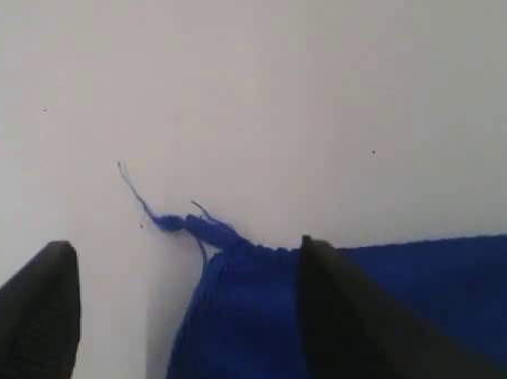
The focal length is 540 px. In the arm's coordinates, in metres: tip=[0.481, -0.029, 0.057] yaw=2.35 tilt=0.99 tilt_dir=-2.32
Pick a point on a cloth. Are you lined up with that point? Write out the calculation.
Cloth: at (464, 289)
Where the gripper would land, going straight down: (197, 348)
Offset right in the image ≈ 0.081 m
Offset up in the image ≈ 0.015 m
Image right, in the arm's axes = (cos(yaw), sin(yaw)) = (cos(2.35), sin(2.35)) = (-0.703, 0.711)
Image up, in the arm's axes = (-sin(yaw), cos(yaw)) = (-0.711, -0.703)
Move = offset right × image right + offset up × image up = 0.081 × (-0.703, 0.711) + 0.015 × (-0.711, -0.703) = (-0.068, 0.047) m
Target = tip + move = (0.481, -0.029) + (-0.068, 0.047) = (0.413, 0.018) m
Length of the move = √((-0.068)² + 0.047²) = 0.083 m
Lined up (within 0.02 m)? 0.083 ≥ 0.02, so no
